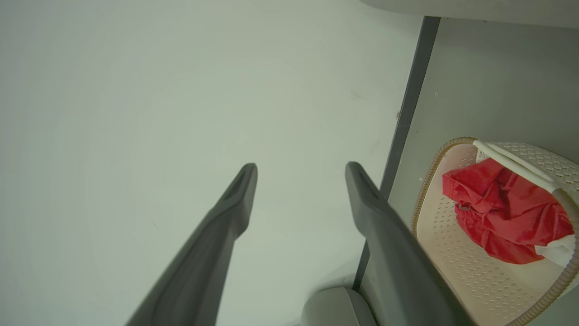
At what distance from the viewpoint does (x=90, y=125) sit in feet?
1.603

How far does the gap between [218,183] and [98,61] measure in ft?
1.313

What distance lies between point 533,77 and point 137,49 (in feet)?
2.324

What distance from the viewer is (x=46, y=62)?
400 mm

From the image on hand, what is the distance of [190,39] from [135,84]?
156 mm

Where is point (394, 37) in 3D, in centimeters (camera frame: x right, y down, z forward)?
(24.6, -29.2, 52.4)

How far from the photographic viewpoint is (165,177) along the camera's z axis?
24.46 inches

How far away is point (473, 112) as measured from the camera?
0.459 m

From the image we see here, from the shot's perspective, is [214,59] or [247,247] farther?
[247,247]

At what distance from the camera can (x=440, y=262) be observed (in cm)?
42.7

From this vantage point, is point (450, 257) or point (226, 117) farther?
point (226, 117)

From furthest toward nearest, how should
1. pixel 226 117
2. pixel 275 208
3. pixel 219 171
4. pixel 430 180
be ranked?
1. pixel 275 208
2. pixel 219 171
3. pixel 226 117
4. pixel 430 180

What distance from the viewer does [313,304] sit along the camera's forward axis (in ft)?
3.462

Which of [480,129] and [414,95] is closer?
[480,129]

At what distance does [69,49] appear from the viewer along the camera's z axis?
402mm

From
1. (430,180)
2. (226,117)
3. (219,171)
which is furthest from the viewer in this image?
(219,171)

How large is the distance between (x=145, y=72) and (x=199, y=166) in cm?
26.8

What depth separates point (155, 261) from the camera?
81.7cm

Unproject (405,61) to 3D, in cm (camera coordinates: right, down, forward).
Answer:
(29.3, -25.3, 56.4)

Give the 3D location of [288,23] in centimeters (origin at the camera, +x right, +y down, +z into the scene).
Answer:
(-0.4, -28.7, 46.4)

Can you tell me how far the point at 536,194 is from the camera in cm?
28.8

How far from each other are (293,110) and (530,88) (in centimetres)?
45.3

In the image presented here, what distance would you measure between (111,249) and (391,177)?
0.981m
